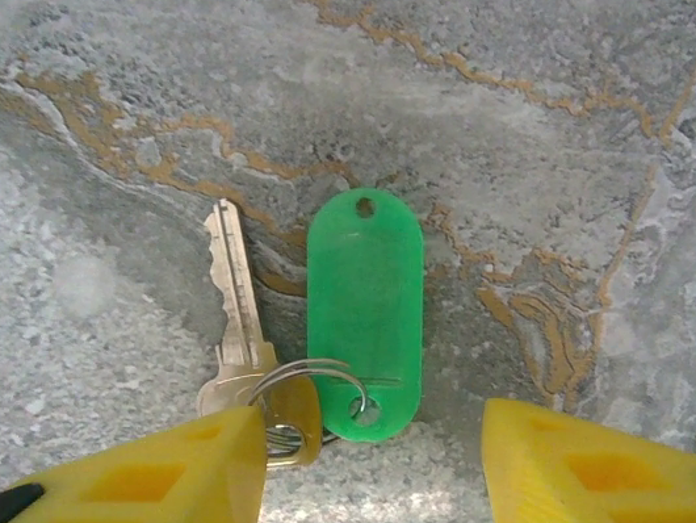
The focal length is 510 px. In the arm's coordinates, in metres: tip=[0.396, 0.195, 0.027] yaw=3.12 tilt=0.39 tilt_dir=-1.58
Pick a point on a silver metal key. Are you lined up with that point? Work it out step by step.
Silver metal key: at (233, 298)
Spot straight below the gripper: (373, 417)
Gap right in the picture ≈ -0.027 m
Gap up in the picture ≈ 0.022 m
Picture right, in the arm's axes = (cos(yaw), sin(yaw)) = (cos(3.12), sin(3.12)) = (-1.000, 0.022)
Picture up, in the arm's axes = (-sin(yaw), cos(yaw)) = (-0.022, -1.000)
Move = gap right × picture right + gap up × picture up = -0.027 × (-1.000, 0.022) + 0.022 × (-0.022, -1.000) = (0.027, -0.023) m
New position = tip + move = (0.396, 0.195) + (0.027, -0.023) = (0.423, 0.172) m
Length of the move = √(0.027² + (-0.023)²) = 0.035 m
Lined up (within 0.02 m)? 0.035 ≥ 0.02, so no
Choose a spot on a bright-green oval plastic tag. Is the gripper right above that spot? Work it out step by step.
Bright-green oval plastic tag: at (364, 313)
Spot straight below the gripper: (373, 417)
Gap right in the picture ≈ -0.001 m
Gap up in the picture ≈ 0.020 m
Picture right, in the arm's axes = (cos(yaw), sin(yaw)) = (cos(3.12), sin(3.12)) = (-1.000, 0.022)
Picture up, in the arm's axes = (-sin(yaw), cos(yaw)) = (-0.022, -1.000)
Move = gap right × picture right + gap up × picture up = -0.001 × (-1.000, 0.022) + 0.020 × (-0.022, -1.000) = (0.001, -0.020) m
New position = tip + move = (0.396, 0.195) + (0.001, -0.020) = (0.397, 0.175) m
Length of the move = √(0.001² + (-0.020)²) = 0.02002 m
Lined up (within 0.02 m)? 0.02002 ≥ 0.02, so no
